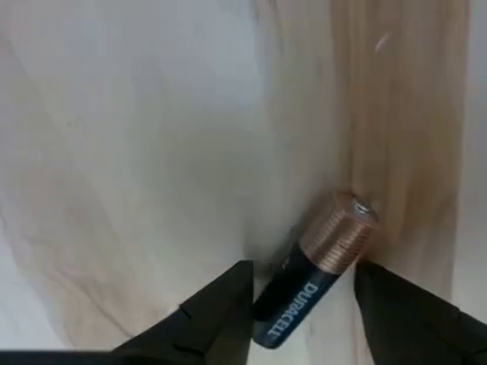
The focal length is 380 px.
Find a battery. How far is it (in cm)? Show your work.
Position in the image: (331, 244)
Endpoints: (287, 255), (331, 285)
Size in the image = sqrt((331 - 287)^2 + (285 - 255)^2) = 53 px
Physical size ≈ 1.2 cm
Distance = focal length * physical size / size in the image = 380 * 1.2 / 53 = 8.6 cm
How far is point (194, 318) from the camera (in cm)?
7.1
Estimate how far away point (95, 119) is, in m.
0.082
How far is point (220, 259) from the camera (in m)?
0.097
